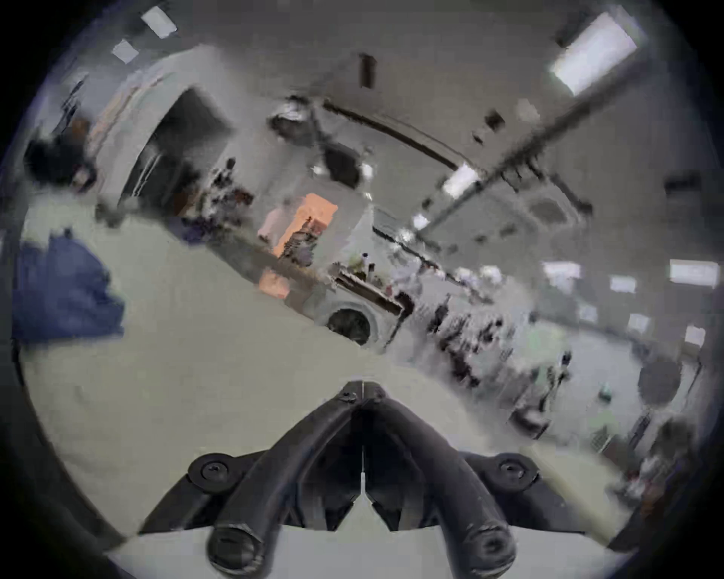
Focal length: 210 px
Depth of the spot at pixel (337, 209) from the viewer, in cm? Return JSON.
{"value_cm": 641}
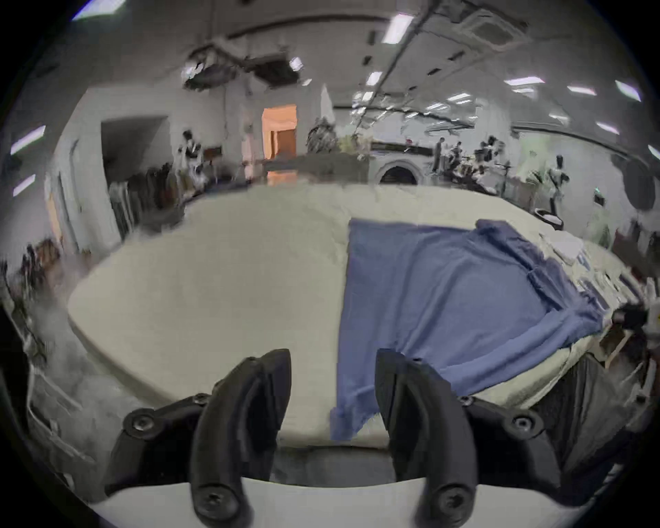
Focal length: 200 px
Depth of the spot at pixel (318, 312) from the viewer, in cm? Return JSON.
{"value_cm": 30}
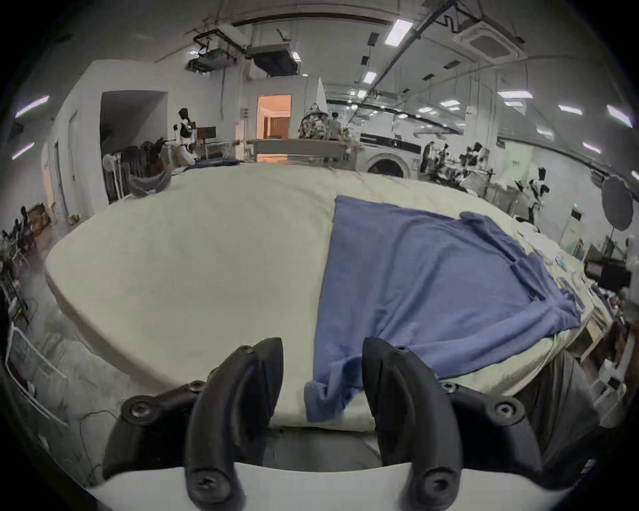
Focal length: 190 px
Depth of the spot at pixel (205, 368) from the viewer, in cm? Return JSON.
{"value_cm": 12}
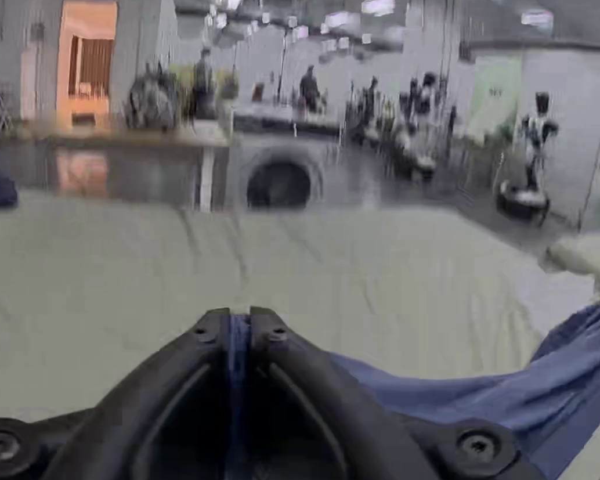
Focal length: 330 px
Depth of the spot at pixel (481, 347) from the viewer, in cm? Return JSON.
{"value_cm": 63}
